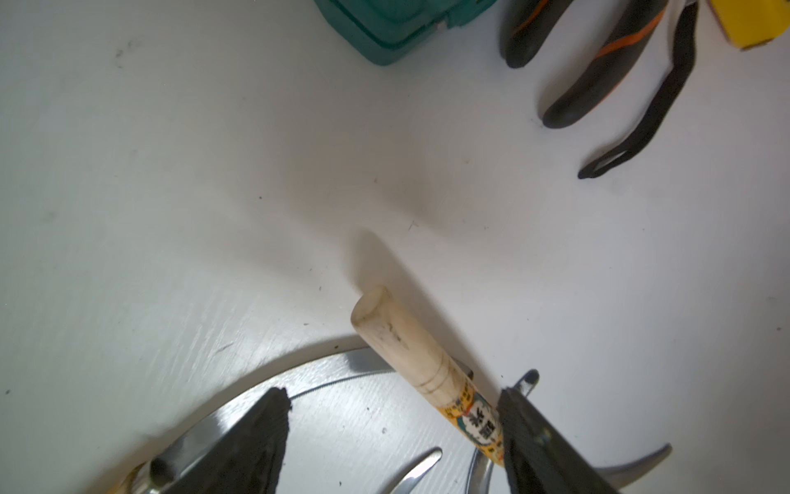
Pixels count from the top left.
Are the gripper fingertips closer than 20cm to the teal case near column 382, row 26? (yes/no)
yes
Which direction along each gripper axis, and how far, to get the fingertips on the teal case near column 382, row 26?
left 0.4cm, up 10.8cm, forward 5.4cm
